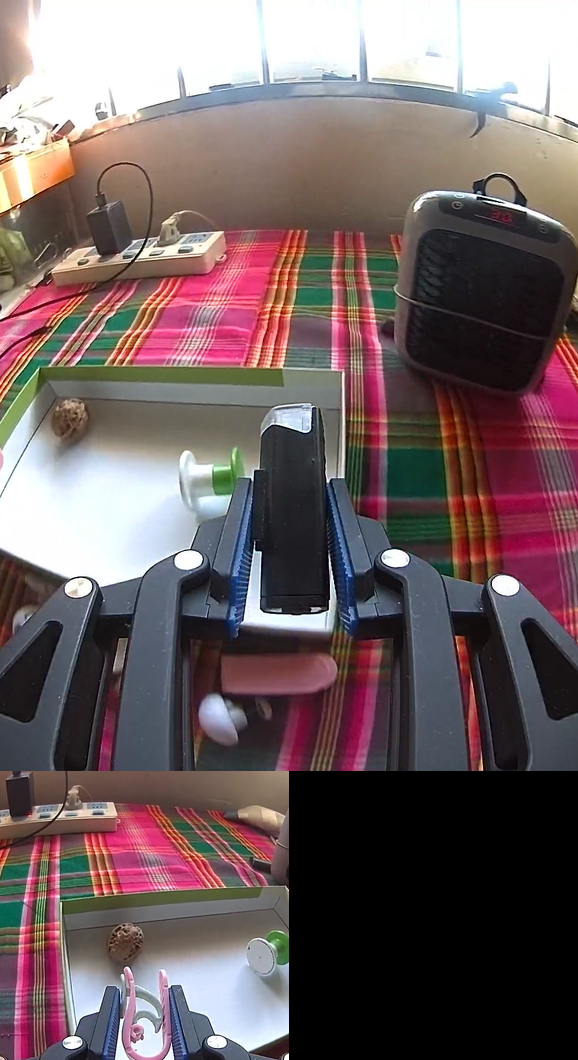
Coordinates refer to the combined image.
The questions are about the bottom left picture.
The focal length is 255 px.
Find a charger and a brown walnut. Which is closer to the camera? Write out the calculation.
Charger: pixel (20, 794), depth ≈ 31.4 cm
Brown walnut: pixel (125, 938), depth ≈ 18.6 cm
Compare the depths: 18.6 < 31.4
Closer: brown walnut
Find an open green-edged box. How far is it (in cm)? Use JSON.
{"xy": [163, 899], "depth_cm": 22.4}
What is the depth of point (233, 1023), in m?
0.17
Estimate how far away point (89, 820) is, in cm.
35.0
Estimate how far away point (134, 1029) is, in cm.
11.1
